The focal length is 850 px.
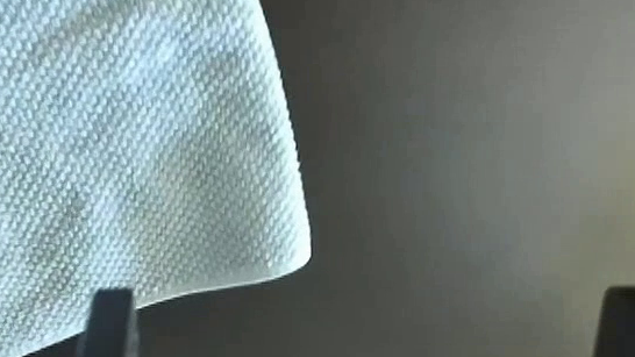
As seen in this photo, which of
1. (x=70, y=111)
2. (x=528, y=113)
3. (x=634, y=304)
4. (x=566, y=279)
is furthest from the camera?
(x=566, y=279)

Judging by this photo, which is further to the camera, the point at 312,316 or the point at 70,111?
the point at 312,316

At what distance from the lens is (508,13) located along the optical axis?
453 mm

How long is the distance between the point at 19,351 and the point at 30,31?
0.588ft

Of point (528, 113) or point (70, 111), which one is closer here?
point (70, 111)

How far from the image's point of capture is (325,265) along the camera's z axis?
0.490m

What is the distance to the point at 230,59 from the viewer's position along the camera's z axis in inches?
15.67

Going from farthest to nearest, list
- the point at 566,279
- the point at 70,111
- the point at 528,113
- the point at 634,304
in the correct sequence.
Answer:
1. the point at 566,279
2. the point at 528,113
3. the point at 70,111
4. the point at 634,304

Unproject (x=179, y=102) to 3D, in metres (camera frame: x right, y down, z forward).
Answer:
(-0.065, -0.036, 0.402)

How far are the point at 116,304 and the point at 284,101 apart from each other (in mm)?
281

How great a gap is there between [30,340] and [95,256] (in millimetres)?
63

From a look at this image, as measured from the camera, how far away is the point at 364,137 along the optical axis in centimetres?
45.7

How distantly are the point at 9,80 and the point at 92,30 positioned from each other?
0.141 feet

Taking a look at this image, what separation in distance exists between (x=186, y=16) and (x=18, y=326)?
0.609 feet

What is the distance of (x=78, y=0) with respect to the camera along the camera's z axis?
36.4cm

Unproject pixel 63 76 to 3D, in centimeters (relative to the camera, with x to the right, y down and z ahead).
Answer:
(-11.4, -4.6, 37.6)

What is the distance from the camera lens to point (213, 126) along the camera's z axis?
41.2cm

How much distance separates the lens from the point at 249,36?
15.54 inches

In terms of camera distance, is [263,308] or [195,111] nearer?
[195,111]

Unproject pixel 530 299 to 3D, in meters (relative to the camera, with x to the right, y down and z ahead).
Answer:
(0.136, 0.079, 0.567)

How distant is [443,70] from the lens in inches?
17.91

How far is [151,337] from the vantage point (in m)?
0.472

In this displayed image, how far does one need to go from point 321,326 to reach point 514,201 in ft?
0.441
